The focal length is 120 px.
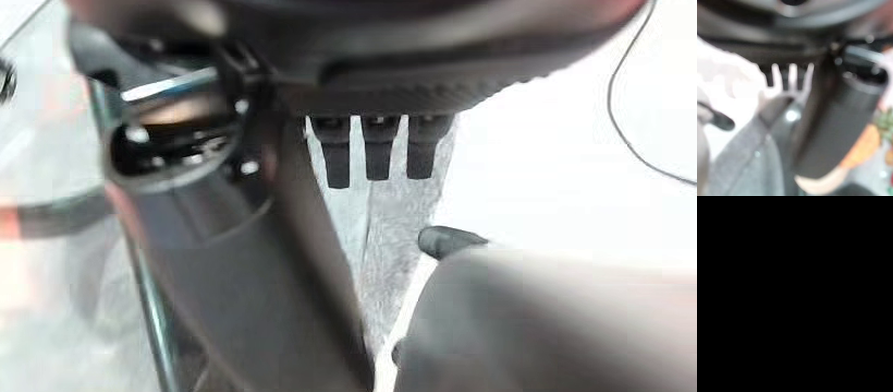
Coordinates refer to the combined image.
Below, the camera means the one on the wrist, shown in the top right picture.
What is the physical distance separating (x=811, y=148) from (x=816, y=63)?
0.047 metres

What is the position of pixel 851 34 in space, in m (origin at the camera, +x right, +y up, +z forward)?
(0.019, 0.021, 0.043)

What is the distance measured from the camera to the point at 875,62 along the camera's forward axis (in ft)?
0.159

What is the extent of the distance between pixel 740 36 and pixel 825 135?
54 mm

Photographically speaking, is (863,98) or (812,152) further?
(812,152)

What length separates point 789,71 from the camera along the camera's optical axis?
0.164 m

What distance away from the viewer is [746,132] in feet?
1.015

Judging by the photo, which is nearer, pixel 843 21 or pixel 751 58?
pixel 843 21

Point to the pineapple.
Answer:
(865, 143)

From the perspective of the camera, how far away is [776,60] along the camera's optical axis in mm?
69

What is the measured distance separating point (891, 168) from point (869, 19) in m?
0.510

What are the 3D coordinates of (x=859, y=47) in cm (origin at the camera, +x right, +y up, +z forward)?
(2.4, 1.9, 4.7)

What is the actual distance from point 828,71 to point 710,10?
0.147 feet

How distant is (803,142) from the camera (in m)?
0.070

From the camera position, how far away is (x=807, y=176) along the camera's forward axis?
86mm

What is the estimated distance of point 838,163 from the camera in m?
0.074

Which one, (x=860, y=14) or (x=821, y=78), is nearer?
(x=860, y=14)

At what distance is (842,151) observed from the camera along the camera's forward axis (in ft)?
0.217
